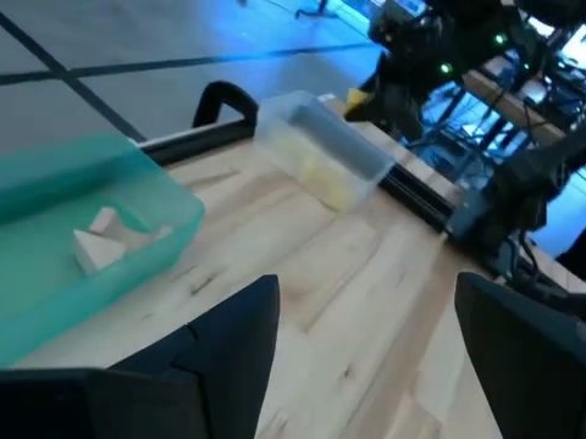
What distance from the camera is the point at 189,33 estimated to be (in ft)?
9.180

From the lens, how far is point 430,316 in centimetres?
46.2

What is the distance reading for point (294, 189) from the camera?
537 millimetres

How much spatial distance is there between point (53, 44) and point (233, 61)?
105.9cm

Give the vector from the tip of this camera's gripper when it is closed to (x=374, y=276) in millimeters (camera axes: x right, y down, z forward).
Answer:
(79, 49, 367)

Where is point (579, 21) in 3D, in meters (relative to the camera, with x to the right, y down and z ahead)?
(0.274, -0.190, 0.352)

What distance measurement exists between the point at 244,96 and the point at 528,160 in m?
0.405

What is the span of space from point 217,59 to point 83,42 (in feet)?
2.590

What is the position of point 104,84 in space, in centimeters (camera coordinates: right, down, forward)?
(-89.9, -64.8, 199.1)

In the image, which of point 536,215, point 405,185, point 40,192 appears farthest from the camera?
point 405,185

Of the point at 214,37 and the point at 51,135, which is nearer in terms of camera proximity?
the point at 51,135

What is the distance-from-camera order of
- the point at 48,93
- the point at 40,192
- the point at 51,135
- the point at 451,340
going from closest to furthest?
the point at 40,192
the point at 451,340
the point at 51,135
the point at 48,93

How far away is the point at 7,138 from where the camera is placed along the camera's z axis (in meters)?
1.529

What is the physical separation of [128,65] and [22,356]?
7.367 feet

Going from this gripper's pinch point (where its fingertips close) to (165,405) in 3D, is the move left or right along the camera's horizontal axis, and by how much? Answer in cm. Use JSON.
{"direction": "left", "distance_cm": 3.7}

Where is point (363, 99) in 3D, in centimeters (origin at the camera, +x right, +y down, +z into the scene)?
(8.7, -14.7, 47.9)

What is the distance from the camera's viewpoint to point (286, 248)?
0.451 meters

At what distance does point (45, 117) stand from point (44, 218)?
158.5 centimetres

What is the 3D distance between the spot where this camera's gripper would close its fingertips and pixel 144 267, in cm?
26.1

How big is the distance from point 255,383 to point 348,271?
38.6cm

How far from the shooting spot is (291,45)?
3.430 m

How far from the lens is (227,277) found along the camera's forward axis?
39.2cm

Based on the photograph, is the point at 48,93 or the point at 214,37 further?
the point at 214,37

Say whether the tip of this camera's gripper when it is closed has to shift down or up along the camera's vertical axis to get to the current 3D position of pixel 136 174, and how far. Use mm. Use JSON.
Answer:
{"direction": "up", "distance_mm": 61}

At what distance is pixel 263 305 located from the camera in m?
0.089

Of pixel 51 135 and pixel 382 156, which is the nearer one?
pixel 382 156

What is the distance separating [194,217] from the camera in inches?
13.50
